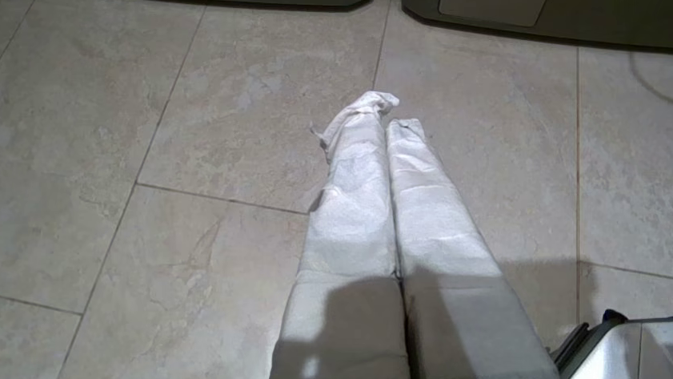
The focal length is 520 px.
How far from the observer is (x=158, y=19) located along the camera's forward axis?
0.992 m

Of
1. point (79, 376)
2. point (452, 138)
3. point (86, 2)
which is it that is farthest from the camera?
point (86, 2)

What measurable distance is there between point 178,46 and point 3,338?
1.834 feet

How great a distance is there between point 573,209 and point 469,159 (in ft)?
0.571

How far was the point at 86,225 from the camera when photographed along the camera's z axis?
830mm

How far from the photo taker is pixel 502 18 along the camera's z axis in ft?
2.908

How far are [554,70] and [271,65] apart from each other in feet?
1.656

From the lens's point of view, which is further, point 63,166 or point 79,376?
point 63,166

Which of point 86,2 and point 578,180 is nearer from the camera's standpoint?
point 578,180

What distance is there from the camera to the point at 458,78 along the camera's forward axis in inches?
35.76

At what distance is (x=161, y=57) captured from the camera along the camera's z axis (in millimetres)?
956

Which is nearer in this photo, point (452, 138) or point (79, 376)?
point (79, 376)

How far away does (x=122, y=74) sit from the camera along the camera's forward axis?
0.943 m

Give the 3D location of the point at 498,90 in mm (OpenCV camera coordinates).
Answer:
(282, -172, 893)

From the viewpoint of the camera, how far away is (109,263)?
31.61 inches

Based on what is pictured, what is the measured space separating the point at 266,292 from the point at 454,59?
519 mm

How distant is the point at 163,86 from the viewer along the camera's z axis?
0.930 metres

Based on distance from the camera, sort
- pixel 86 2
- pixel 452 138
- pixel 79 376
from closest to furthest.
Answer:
pixel 79 376 → pixel 452 138 → pixel 86 2

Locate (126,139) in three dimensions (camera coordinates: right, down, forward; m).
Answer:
(-0.363, -0.088, 0.890)

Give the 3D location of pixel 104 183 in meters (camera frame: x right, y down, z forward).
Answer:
(-0.385, -0.010, 0.856)

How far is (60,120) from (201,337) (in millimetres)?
473

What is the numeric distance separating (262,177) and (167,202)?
158 millimetres

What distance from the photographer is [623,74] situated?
2.930ft
